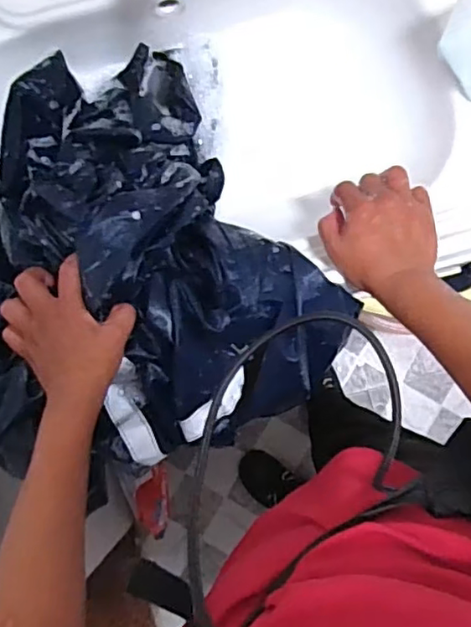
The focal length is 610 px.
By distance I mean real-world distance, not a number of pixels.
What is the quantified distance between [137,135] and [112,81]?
14.1 cm

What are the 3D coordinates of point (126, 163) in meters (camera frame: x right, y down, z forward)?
(-0.108, -0.149, 0.609)

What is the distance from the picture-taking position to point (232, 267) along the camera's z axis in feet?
1.780

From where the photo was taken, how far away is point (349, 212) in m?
0.564

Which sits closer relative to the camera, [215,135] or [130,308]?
[130,308]

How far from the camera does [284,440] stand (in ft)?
4.605

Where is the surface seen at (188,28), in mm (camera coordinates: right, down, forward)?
(-56, -339, 726)

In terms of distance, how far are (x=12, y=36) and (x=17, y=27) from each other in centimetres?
1.1

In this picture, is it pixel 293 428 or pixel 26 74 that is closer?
pixel 26 74

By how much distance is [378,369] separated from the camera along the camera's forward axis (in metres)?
1.396

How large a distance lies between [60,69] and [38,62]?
24 millimetres

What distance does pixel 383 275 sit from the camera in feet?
1.700

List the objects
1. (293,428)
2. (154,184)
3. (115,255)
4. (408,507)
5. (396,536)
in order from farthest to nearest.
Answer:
(293,428)
(154,184)
(115,255)
(408,507)
(396,536)

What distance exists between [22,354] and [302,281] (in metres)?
0.263

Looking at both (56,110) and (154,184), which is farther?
(56,110)

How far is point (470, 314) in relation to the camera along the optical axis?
446 mm

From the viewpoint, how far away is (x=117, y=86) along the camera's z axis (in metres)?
0.755

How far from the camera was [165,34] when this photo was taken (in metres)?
0.726

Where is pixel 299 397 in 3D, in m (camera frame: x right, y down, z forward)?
(0.064, 0.083, 0.606)

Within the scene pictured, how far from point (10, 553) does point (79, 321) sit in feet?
0.627

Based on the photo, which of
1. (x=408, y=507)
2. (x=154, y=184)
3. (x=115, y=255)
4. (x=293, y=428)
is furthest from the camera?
(x=293, y=428)

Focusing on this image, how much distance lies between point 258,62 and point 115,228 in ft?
1.108

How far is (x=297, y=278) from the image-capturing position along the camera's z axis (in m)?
0.543
